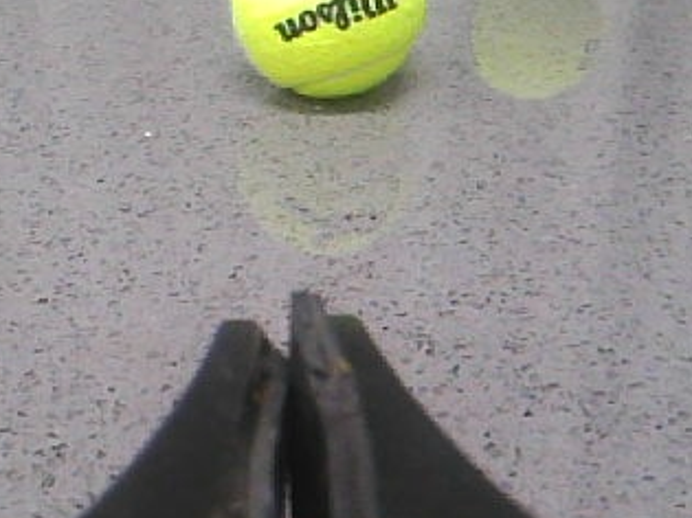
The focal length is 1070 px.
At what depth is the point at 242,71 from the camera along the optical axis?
1.309 feet

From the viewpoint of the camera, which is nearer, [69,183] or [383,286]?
[383,286]

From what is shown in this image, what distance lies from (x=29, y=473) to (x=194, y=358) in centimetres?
4.7

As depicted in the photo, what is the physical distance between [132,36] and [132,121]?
0.085m

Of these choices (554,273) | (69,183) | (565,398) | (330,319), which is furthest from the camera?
(69,183)

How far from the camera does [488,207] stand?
31.2 cm

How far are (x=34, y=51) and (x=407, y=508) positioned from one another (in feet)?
1.226

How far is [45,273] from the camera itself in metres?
0.279

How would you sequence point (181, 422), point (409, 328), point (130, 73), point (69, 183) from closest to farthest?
point (181, 422) < point (409, 328) < point (69, 183) < point (130, 73)

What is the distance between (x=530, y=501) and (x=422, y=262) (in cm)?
8.6

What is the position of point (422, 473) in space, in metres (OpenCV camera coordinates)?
(0.006, 0.016, 0.085)

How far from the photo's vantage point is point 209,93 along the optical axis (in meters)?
0.381

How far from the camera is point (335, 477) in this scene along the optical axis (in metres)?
0.087

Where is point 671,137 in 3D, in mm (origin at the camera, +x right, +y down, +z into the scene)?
(105, -40, 353)

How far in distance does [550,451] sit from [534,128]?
0.157 metres

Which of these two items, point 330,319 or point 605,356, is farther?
point 605,356

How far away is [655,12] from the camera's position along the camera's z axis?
0.458 metres

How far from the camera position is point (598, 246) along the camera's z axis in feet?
0.964

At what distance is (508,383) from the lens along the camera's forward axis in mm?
244

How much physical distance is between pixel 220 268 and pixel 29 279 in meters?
0.049

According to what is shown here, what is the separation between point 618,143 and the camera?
0.350m

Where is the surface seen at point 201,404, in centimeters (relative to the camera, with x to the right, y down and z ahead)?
(-1.3, 1.3, 9.7)

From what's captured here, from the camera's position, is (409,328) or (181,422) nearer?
(181,422)
